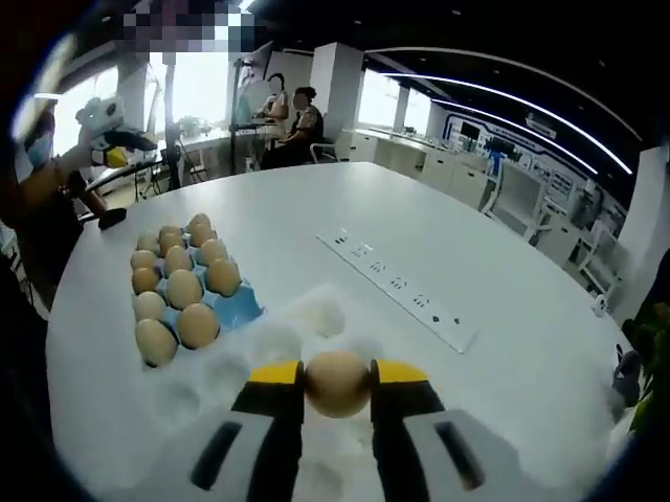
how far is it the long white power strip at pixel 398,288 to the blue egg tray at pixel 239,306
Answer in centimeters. About 20.5 cm, straight-line.
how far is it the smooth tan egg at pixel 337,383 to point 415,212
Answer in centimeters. About 50.8 cm, straight-line.
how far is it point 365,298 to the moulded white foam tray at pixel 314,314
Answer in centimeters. About 8.9 cm, straight-line.
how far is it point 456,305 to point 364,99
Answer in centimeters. About 542.1 cm, straight-line.
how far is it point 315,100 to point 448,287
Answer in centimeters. About 433.5 cm, straight-line.
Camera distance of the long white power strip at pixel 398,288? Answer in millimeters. Around 294 mm.
